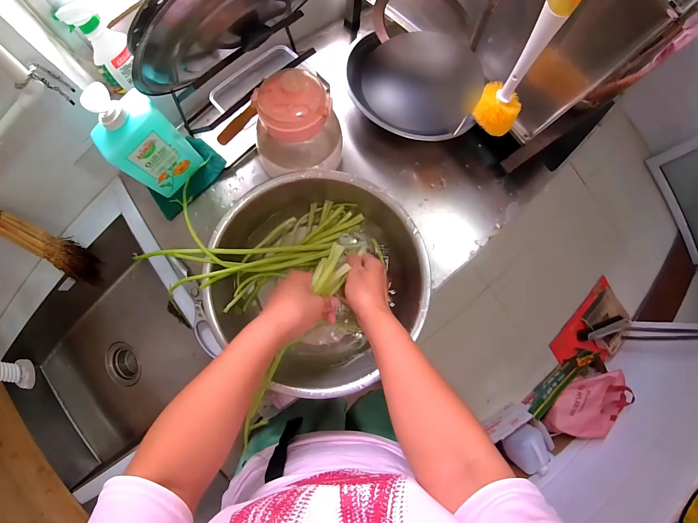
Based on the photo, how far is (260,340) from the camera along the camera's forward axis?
1.075 feet

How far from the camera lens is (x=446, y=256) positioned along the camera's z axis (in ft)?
1.756

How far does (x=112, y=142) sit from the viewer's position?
320 millimetres

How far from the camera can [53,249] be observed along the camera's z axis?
405mm

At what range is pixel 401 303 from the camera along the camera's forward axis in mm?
480

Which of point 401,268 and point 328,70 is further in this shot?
point 328,70

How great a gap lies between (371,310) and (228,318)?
0.199 meters

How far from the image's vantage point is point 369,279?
0.432m

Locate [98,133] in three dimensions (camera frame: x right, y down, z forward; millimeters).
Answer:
(-306, -160, 316)

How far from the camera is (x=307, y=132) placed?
383 mm

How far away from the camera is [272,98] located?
14.37 inches

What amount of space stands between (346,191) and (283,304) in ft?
0.714

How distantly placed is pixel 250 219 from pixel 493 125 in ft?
1.256

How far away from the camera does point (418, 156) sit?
559mm

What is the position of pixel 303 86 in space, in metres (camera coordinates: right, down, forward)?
(-0.051, -0.207, 0.364)

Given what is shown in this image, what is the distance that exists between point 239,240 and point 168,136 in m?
0.199

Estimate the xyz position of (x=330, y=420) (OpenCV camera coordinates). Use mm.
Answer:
(-32, 295, 589)

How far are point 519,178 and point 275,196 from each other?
43.4 cm

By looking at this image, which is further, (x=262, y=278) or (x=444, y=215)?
(x=444, y=215)

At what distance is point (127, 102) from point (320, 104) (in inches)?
9.54

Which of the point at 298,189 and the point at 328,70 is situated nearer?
the point at 298,189
